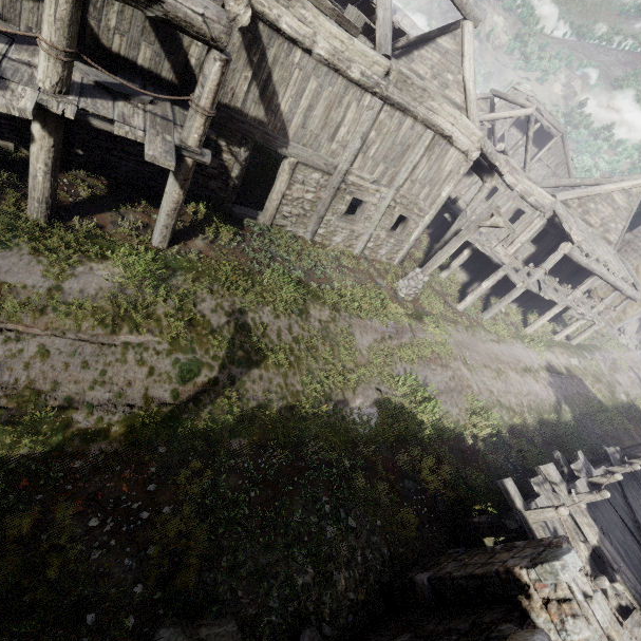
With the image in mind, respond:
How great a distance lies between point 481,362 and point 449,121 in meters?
9.28

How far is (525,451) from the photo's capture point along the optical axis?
12.2m

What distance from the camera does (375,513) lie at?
7377 mm

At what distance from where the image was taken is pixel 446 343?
43.5 ft

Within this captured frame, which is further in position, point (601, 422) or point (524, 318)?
point (524, 318)

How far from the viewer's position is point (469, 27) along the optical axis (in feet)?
41.7

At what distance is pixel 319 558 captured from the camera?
610 cm

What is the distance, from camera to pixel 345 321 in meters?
10.6

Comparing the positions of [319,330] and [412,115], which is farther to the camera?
[412,115]

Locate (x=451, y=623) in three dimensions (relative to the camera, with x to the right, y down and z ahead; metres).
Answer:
(1.79, 4.14, 4.69)

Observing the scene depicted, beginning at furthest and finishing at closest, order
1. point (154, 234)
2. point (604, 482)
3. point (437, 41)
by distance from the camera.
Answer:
point (437, 41) > point (604, 482) > point (154, 234)

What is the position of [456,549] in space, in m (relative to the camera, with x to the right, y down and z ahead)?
(2.62, 4.40, 6.56)

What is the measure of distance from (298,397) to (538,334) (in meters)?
20.1

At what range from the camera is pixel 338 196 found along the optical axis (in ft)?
38.6

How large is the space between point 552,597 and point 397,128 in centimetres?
1147

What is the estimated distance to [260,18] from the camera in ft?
24.6

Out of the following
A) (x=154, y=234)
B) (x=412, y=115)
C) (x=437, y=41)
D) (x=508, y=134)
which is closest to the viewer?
(x=154, y=234)

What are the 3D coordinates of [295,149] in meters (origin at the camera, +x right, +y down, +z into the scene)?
(-0.75, -5.10, 9.97)

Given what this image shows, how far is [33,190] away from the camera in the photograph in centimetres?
670

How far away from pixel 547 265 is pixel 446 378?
896cm

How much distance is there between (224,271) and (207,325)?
201 cm

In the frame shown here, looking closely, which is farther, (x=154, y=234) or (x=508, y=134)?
(x=508, y=134)

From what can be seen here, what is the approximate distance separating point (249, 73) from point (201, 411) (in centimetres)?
799
